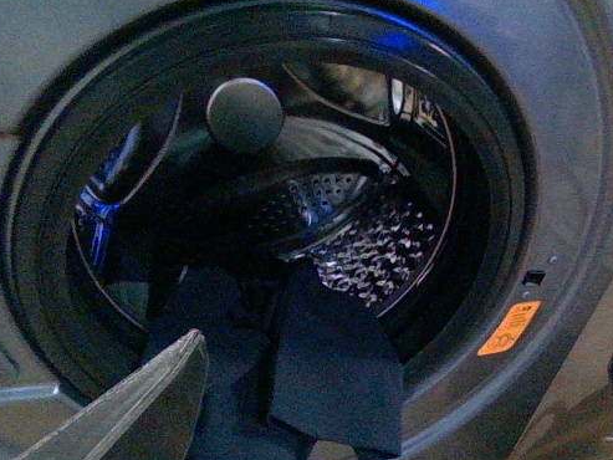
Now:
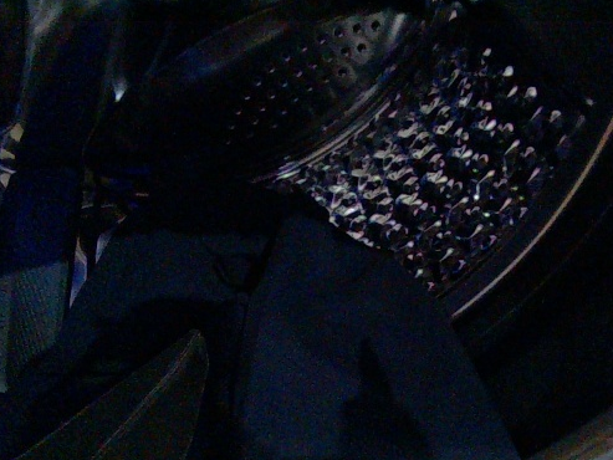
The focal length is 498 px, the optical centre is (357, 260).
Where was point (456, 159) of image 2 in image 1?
[388, 260]
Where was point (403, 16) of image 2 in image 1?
[365, 178]
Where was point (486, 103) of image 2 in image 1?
[407, 230]
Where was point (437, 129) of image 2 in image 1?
[378, 242]
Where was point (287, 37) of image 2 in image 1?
[295, 179]
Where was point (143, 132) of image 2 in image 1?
[197, 219]
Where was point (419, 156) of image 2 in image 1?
[366, 257]
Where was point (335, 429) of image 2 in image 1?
[323, 342]
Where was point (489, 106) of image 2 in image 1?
[408, 232]
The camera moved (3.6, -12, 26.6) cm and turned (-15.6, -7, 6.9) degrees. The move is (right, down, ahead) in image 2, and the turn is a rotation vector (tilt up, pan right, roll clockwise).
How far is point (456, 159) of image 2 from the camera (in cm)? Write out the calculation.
Match in image 1: (388, 260)
Lens distortion: small
Corrected for the turn = (388, 260) rotated by (15.6, 7, -6.9) degrees = (444, 112)
Disparity in y = 112 - 159 = -47 px
Pixels from centre = 112 - 260 = -148 px
Depth = (focal length · move down - pixels from centre · move ahead) / disparity = (498 · (-12) - (-148) · 26.6) / (-47) = (-5976 - (-3936.8)) / (-47) = -2039.2 / (-47) = 43.4 cm
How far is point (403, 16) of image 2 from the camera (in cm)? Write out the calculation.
Match in image 1: (365, 178)
Lens distortion: small
Corrected for the turn = (365, 178) rotated by (15.6, 7, -6.9) degrees = (410, 23)
Disparity in x = 410 - 403 = 7 px, too small to triangulate
Depth by eye ≈ 51.3 cm
